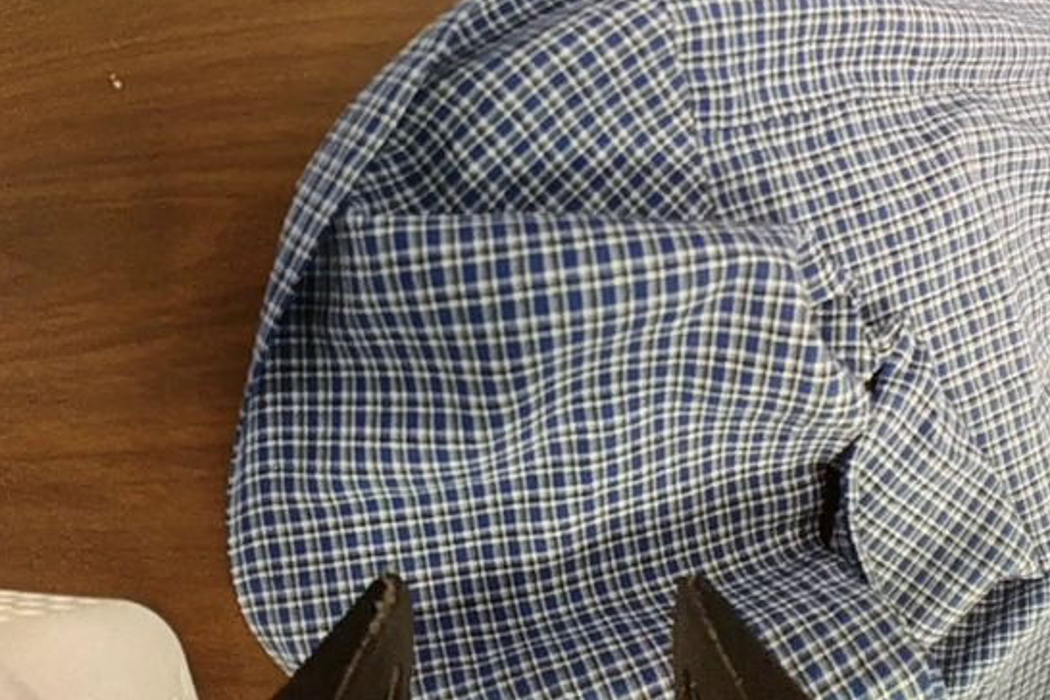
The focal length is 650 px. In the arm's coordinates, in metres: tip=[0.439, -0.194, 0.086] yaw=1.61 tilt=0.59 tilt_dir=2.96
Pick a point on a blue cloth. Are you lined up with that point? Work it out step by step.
Blue cloth: pixel (674, 331)
Where the gripper would land: (507, 524)
Error right in the image ≈ 0.039 m
Error up in the image ≈ 0.048 m
Image right, in the arm's axes = (cos(yaw), sin(yaw)) = (cos(1.61), sin(1.61)) = (-0.039, 0.999)
Image up, in the arm's axes = (-sin(yaw), cos(yaw)) = (-0.999, -0.039)
Move = error right * image right + error up * image up = 0.039 * (-0.039, 0.999) + 0.048 * (-0.999, -0.039) = (-0.049, 0.037) m
New position = tip + move = (0.439, -0.194) + (-0.049, 0.037) = (0.390, -0.157) m
Distance to move = sqrt((-0.049)^2 + 0.037^2) = 0.061 m
Lined up (within 0.02 m)? 0.061 >= 0.02, so no
